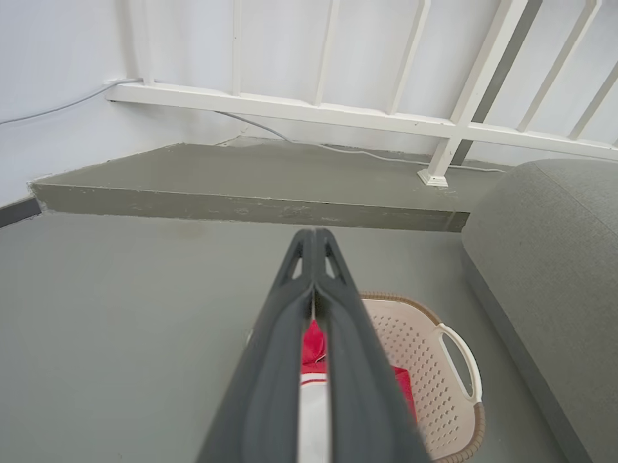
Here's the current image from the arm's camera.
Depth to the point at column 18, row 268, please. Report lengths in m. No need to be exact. 0.57 m or so.
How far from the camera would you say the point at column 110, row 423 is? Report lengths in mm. Looks like 428 mm.
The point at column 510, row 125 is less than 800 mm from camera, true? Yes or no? No
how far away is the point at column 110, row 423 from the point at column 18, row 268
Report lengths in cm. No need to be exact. ~38 cm
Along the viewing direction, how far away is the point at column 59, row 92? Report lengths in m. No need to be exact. The camera is 0.59 m from the point at column 59, row 92.
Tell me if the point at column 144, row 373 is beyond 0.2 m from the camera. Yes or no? Yes
